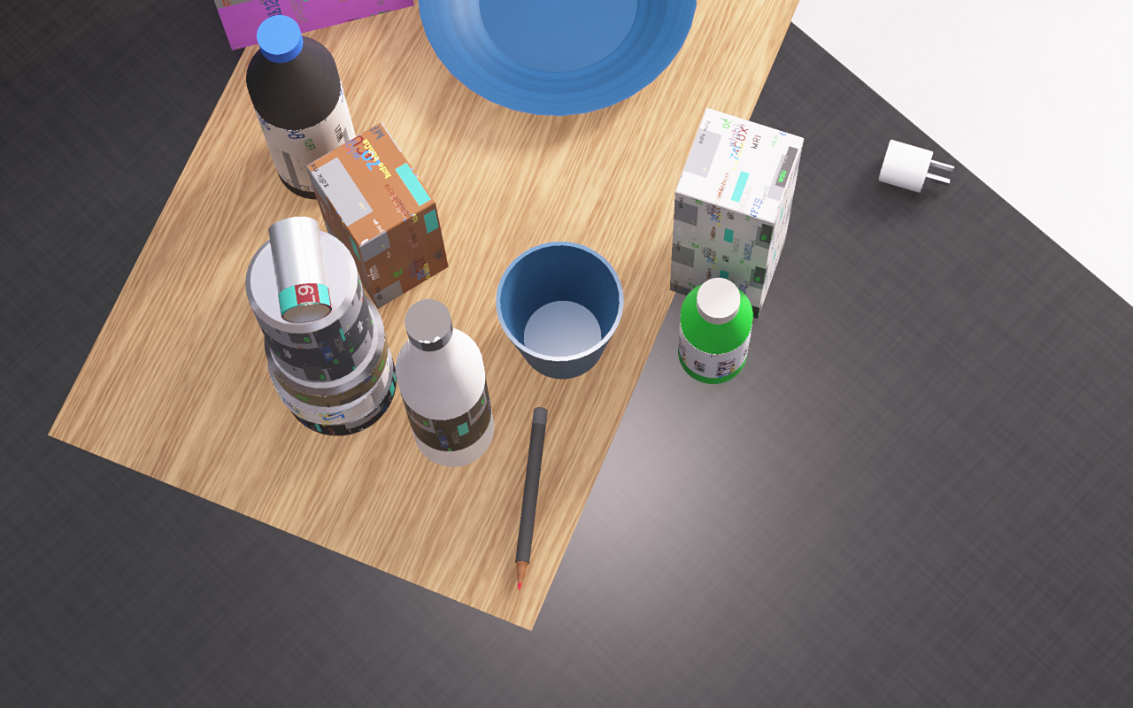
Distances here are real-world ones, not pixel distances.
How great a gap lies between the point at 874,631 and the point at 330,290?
1.525 feet

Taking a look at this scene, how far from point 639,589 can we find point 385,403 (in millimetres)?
231

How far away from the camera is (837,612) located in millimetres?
1594

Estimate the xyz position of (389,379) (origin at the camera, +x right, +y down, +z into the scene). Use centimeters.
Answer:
(-13.0, 1.8, 162.6)

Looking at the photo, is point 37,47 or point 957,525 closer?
point 957,525

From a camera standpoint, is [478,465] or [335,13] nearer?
[478,465]

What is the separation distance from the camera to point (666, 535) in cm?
161.6

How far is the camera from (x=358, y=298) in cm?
147.4

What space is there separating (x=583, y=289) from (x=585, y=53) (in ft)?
0.684

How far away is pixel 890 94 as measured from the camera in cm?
269.9

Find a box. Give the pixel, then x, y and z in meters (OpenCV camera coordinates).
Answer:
(733, 205), at (0.112, -0.100, 1.497)

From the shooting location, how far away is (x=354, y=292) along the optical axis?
1457mm

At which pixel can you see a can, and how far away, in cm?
[320,338], 146.5 cm

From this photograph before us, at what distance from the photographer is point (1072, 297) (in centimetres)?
166.9

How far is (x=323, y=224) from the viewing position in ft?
5.588

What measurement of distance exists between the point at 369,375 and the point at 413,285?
14.1 centimetres

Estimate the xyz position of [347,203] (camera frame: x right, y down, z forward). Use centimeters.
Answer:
(-15.5, -10.6, 157.2)

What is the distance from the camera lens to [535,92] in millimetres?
1721
